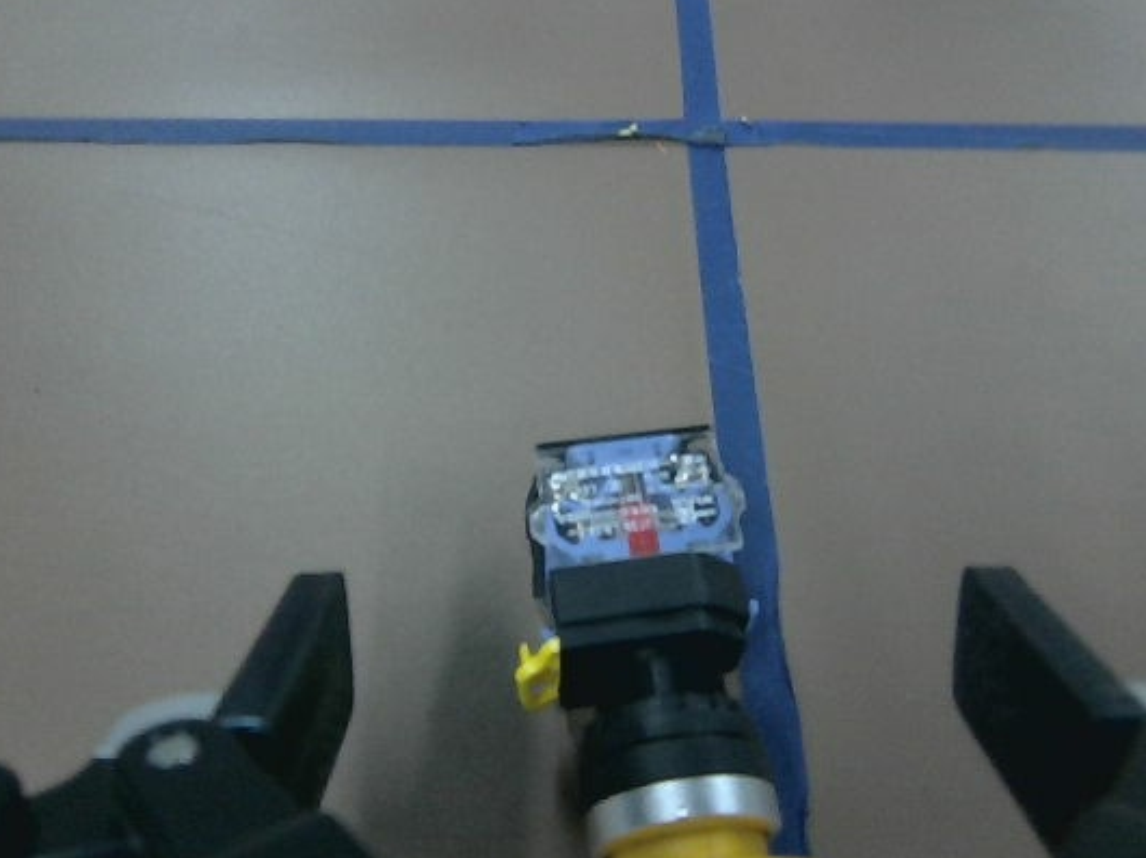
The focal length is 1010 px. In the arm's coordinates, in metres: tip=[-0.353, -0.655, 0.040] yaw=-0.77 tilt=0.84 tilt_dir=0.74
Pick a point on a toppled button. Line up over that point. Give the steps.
Toppled button: at (643, 588)
Going straight down, the gripper lands at: (650, 601)
Error right in the image ~ -0.002 m
Error up in the image ~ 0.002 m
Image right, in the arm's axes = (cos(yaw), sin(yaw)) = (cos(-0.77), sin(-0.77)) = (0.718, -0.696)
Image up, in the arm's axes = (-sin(yaw), cos(yaw)) = (0.696, 0.718)
Move = error right * image right + error up * image up = -0.002 * (0.718, -0.696) + 0.002 * (0.696, 0.718) = (0.000, 0.003) m
Goal = tip + move = (-0.353, -0.655) + (0.000, 0.003) = (-0.353, -0.652) m
Length of the move = sqrt(0.000**2 + 0.003**2) = 0.003 m
Lined up already (within 0.02 m)? 0.003 < 0.02, so yes
